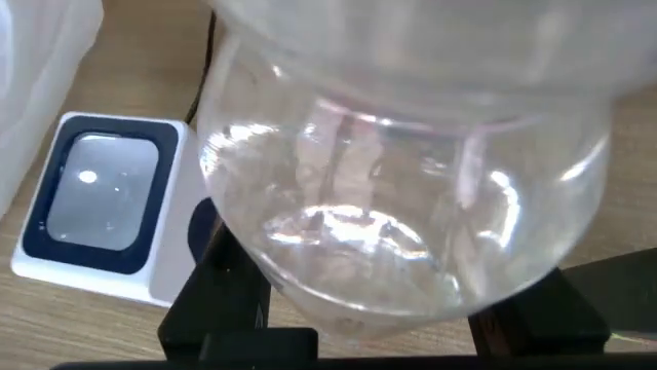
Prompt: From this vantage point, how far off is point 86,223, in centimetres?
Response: 19.5

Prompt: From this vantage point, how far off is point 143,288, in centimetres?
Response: 18.6

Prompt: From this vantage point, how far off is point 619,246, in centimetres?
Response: 21.3

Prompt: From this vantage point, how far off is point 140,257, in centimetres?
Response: 19.0

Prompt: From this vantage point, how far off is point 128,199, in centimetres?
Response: 19.8

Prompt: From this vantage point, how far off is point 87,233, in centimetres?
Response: 19.4

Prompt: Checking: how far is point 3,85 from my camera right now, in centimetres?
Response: 25.3

